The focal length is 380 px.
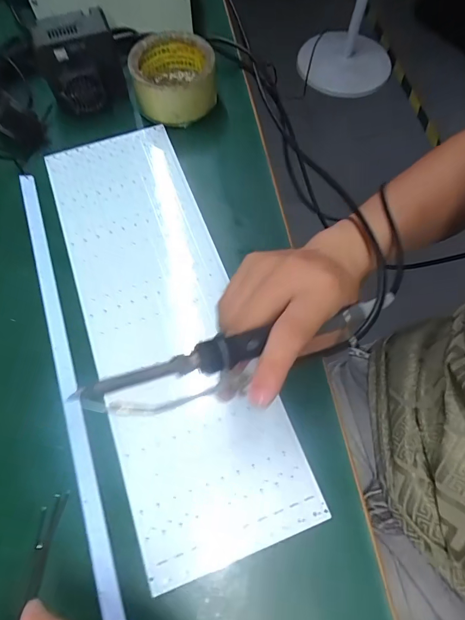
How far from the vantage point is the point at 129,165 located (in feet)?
1.278

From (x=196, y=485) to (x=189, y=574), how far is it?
5.4 cm

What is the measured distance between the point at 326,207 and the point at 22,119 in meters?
0.364

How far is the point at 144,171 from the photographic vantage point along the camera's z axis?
0.383 metres

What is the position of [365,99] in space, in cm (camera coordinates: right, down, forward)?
(56.0, -88.7, 159.2)

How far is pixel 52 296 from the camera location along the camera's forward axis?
0.329m

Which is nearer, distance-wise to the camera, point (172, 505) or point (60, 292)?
point (172, 505)

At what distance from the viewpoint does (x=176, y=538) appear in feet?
0.853

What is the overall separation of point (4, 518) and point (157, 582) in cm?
11.9

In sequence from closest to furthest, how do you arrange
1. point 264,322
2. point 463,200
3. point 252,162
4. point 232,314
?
point 264,322
point 232,314
point 463,200
point 252,162

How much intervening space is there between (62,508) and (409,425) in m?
0.312

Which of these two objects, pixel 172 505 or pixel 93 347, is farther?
pixel 93 347

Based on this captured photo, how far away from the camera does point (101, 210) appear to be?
0.368 m

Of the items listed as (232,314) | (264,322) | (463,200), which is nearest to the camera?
(264,322)

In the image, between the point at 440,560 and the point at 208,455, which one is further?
the point at 440,560

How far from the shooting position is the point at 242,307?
25.3 centimetres

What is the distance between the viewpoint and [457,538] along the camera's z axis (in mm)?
315

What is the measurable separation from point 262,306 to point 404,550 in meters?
0.292

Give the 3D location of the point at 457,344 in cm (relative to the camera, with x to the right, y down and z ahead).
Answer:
(20.3, 3.1, 34.1)

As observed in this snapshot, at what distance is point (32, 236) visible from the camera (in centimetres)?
35.5

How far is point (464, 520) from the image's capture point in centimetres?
31.2

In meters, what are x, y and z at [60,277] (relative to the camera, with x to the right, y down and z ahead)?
(-0.154, -0.029, 0.339)

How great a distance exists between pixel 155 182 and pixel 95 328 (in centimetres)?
16.0
